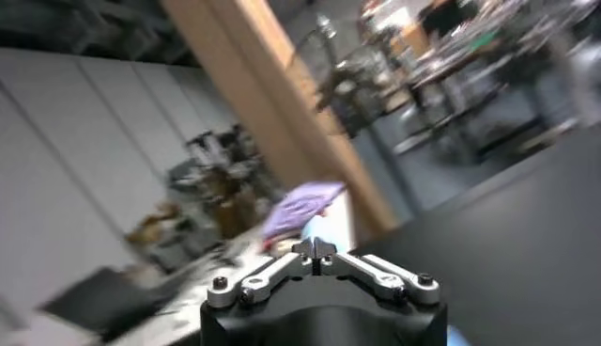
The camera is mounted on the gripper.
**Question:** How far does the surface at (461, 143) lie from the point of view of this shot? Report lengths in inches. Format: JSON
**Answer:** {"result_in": 111.7}

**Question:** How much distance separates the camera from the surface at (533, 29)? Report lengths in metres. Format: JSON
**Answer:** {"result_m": 1.346}

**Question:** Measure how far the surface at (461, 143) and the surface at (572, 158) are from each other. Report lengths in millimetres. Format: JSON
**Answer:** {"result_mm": 2562}

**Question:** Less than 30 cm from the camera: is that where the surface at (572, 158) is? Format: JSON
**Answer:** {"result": false}

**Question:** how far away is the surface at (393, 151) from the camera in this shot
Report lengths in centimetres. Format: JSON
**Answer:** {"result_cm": 377.9}

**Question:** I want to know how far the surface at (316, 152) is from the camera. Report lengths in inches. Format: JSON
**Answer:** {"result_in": 54.7}

